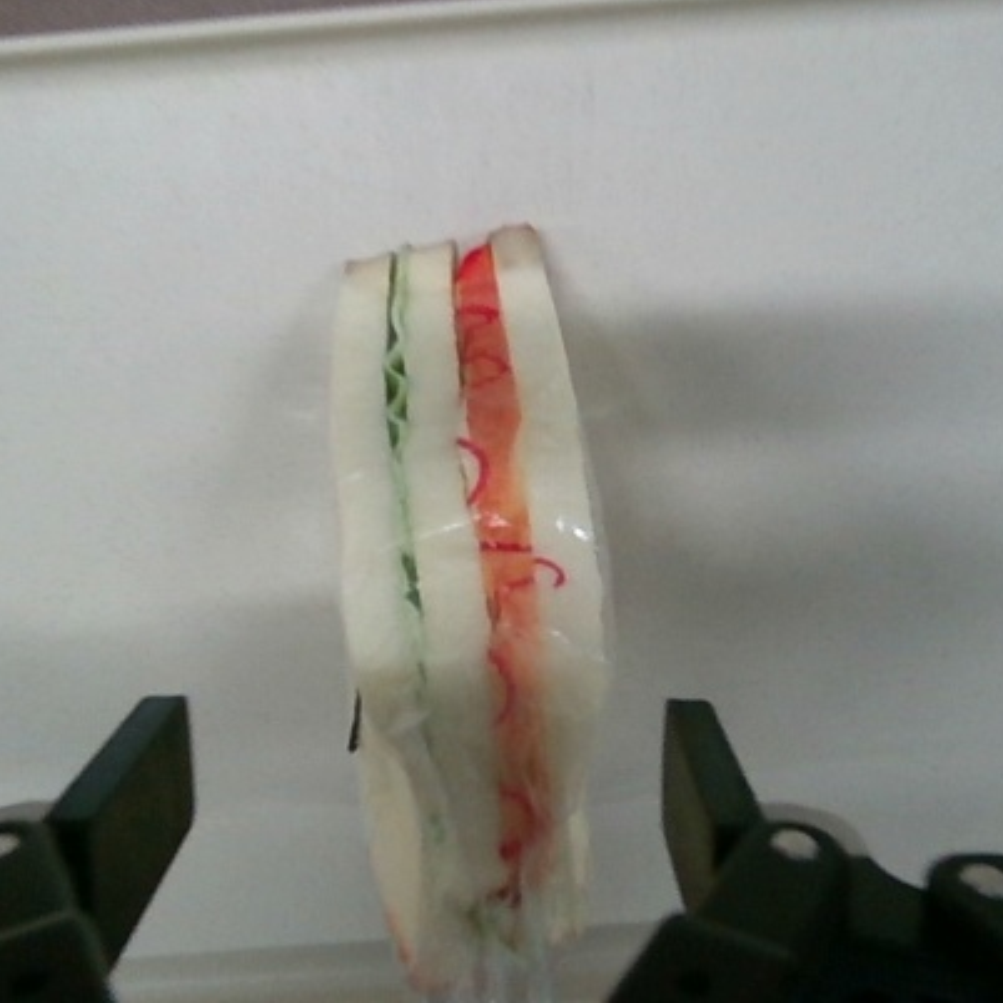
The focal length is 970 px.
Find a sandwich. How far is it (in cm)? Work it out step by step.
Location: (470, 654)
Edges: (345, 627), (608, 605)
Size in pixels = √((608 − 345)² + (627 − 605)²) = 264 px
Actual size ≈ 4.9 cm
Distance = focal length × actual size / size in pixels = 970 × 4.9 / 264 = 18.0 cm
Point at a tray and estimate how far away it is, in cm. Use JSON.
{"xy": [1, 355], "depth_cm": 23.5}
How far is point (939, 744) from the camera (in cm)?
26.3
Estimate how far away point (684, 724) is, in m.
0.139
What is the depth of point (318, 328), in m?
0.235
